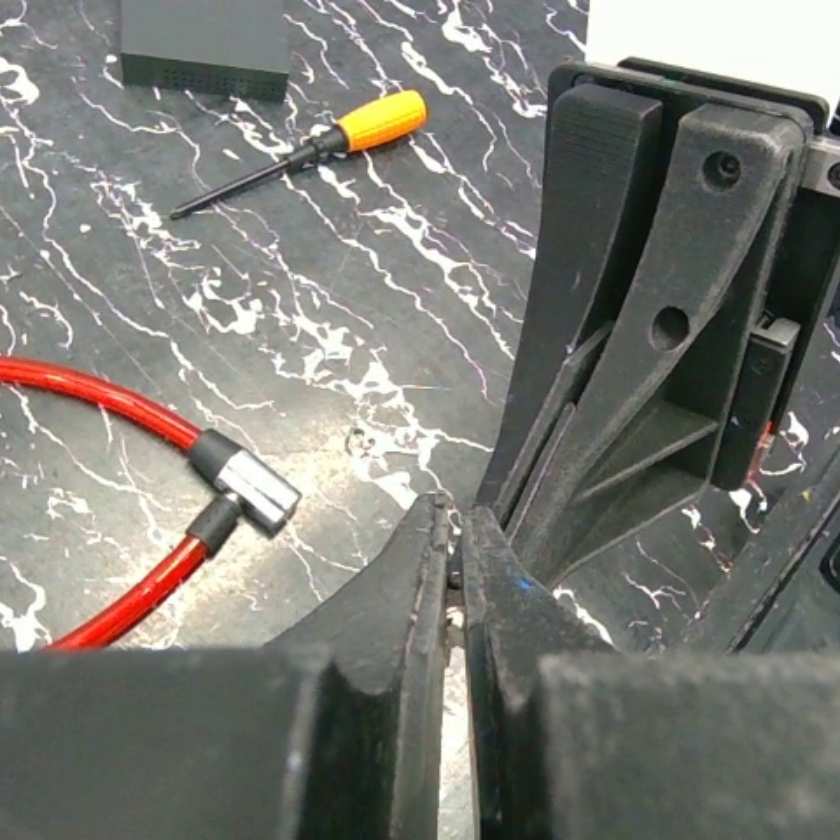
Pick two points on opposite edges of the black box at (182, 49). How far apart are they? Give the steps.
Real size ≈ 10.1 cm
Edge pixels: (119, 49), (287, 49)
Size in the image = 287 - 119 = 168 px
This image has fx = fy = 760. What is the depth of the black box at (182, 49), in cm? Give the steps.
Depth = focal length × real size / size in the image = 760 × 10.1 / 168 = 45.7 cm
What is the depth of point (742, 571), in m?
0.496
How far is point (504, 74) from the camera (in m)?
0.580
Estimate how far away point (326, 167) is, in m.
0.496
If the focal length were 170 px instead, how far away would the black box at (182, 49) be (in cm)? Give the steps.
Depth = focal length × real size / size in the image = 170 × 10.1 / 168 = 10.2 cm
